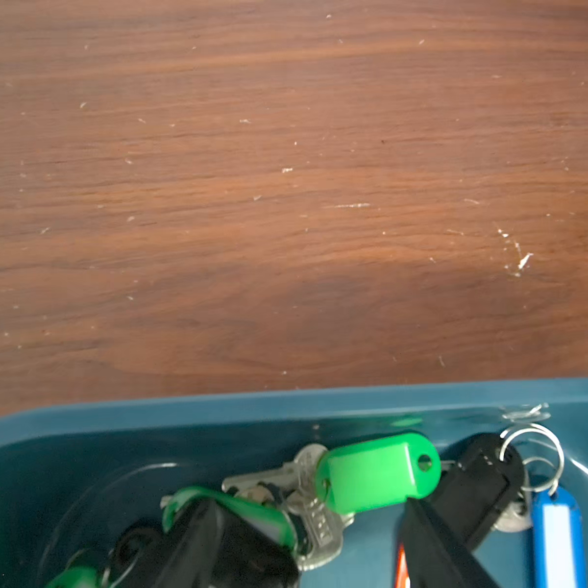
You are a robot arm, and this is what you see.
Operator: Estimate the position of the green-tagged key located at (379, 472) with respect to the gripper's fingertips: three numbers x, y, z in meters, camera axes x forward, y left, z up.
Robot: (0.028, -0.028, -0.003)
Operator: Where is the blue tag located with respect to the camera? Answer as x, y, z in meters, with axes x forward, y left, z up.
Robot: (0.129, -0.099, -0.071)
